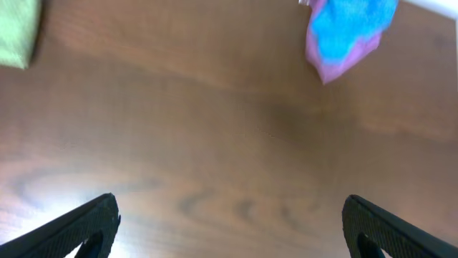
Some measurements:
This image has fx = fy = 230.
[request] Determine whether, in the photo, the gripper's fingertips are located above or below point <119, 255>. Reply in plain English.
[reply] In the photo, the gripper's fingertips are above point <119, 255>.
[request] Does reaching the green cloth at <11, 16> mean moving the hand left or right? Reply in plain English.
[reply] To line up with the green cloth at <11, 16>, the gripper must shift left.
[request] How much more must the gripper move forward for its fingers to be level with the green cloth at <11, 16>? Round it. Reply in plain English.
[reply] The gripper's remaining advance to be level with the green cloth at <11, 16> is 0.30 m.
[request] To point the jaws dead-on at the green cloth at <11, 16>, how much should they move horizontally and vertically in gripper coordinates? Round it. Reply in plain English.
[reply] The sideways and vertical offset from the gripper's axis to the green cloth at <11, 16> is 0.32 m to the left and 0.08 m up.
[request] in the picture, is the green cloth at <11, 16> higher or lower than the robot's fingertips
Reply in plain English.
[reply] The green cloth at <11, 16> is higher in the picture.
